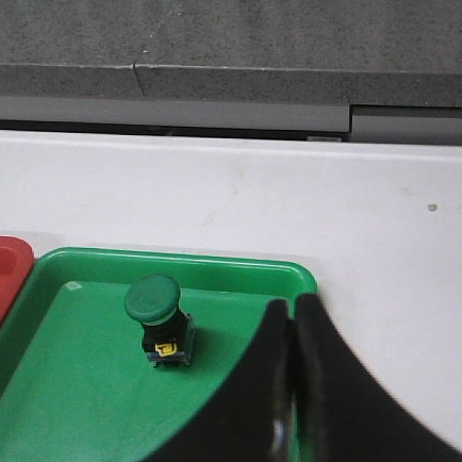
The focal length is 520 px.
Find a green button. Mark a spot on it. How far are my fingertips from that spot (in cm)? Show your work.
Where the fingertips would meet: pixel (301, 337), depth ≈ 11.7 cm
Green button: pixel (153, 296), depth ≈ 36.9 cm
Forward = object depth − fingertip depth = 36.9 − 11.7 = 25.2 cm
Right of the fingertips ≈ -9.7 cm
Down from the fingertips ≈ 4.0 cm
Straight-line distance = √(forward² + right² + down²) = √(25.2² + (-9.7)² + 4.0²) = 27.3 cm
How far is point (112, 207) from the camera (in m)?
0.545
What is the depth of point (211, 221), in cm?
52.1
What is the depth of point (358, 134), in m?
0.596
